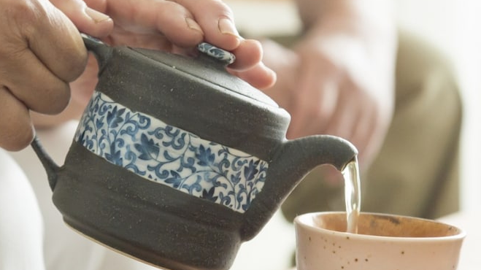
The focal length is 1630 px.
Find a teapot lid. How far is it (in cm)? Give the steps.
Location: (194, 95)
Endpoints: (100, 49), (285, 130)
Apparent span = sqrt((285 - 100)**2 + (130 - 49)**2) = 202 px
Physical span ~ 10.7 cm
Distance from the camera = focal length * physical span / apparent span = 1630 * 10.7 / 202 = 86.3 cm
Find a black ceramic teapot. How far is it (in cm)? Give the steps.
Location: (179, 159)
Endpoints: (41, 159), (353, 159)
Apparent span = 353 - 41 = 312 px
Physical span ~ 16.6 cm
Distance from the camera = focal length * physical span / apparent span = 1630 * 16.6 / 312 = 86.7 cm
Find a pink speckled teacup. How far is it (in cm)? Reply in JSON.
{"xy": [376, 266], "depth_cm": 85.8}
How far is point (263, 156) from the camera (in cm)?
87.1
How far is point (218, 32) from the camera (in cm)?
95.4
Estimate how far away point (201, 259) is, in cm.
87.7
